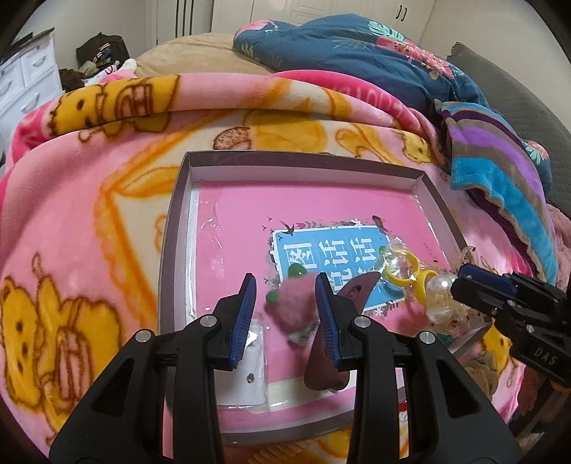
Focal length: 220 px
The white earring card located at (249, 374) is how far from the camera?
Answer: 12.1 centimetres
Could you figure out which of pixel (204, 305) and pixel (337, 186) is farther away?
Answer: Pixel (337, 186)
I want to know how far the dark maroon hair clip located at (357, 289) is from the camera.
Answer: 16.3 centimetres
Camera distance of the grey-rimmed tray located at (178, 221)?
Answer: 16.0 centimetres
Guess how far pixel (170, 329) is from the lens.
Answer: 11.3 centimetres
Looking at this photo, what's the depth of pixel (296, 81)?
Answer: 28.4 centimetres
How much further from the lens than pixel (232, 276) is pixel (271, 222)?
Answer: 3.5 centimetres
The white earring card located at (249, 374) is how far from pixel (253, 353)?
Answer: 1.6 centimetres
